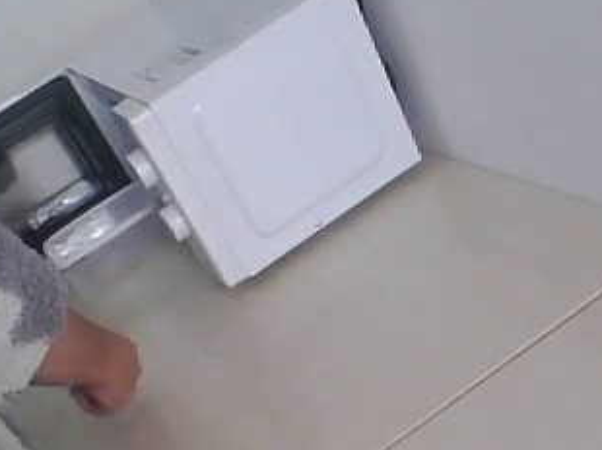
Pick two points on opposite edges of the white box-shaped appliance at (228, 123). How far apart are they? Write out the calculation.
Actual span: about 31.8 cm
Endpoints: (143, 180), (368, 31)
Apparent span = sqrt((368 - 143)^2 + (180 - 31)^2) = 270 px
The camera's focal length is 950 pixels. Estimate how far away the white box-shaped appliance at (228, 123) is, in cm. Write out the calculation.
Distance = focal length * actual span / apparent span = 950 * 31.8 / 270 = 111.9 cm
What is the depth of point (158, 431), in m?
1.04
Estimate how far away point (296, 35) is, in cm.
110.3
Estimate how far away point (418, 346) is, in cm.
93.9
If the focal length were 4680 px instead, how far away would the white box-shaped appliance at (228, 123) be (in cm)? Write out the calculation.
Distance = focal length * actual span / apparent span = 4680 * 31.8 / 270 = 551.2 cm
